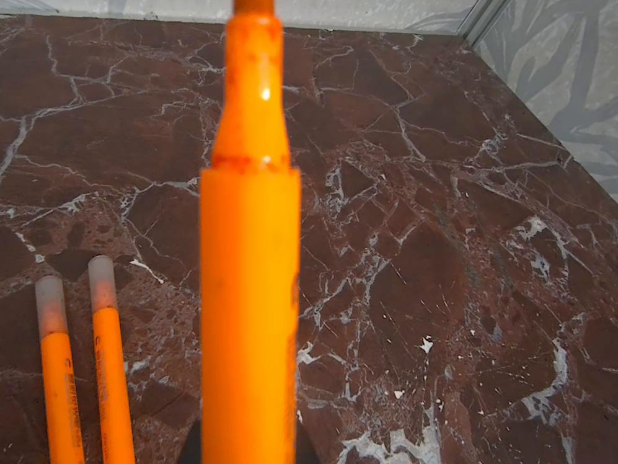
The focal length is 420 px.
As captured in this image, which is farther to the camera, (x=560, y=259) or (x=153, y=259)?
(x=560, y=259)

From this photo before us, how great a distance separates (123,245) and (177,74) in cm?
19.7

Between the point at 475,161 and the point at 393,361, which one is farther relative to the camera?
the point at 475,161

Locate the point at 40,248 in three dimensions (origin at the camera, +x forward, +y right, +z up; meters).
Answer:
(0.259, -0.181, -0.010)

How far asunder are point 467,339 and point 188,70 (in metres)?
0.35

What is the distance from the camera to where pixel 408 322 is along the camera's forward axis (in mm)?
353

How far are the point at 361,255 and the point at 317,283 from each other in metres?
0.06

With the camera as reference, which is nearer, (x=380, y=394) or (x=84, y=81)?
(x=380, y=394)

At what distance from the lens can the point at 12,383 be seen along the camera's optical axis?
0.22 m

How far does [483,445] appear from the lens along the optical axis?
322 millimetres

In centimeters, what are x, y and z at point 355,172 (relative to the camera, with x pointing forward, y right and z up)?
(42.7, 4.3, 5.7)

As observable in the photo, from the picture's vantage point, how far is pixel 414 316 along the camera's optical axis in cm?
36.0

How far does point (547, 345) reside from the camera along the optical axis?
1.318 ft

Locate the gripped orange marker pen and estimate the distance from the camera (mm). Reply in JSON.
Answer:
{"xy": [250, 289], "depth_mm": 56}

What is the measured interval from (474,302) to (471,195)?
0.13 m

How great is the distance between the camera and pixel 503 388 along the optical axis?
35.5 centimetres

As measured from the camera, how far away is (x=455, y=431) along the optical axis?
1.044 ft

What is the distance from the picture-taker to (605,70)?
64.8 cm
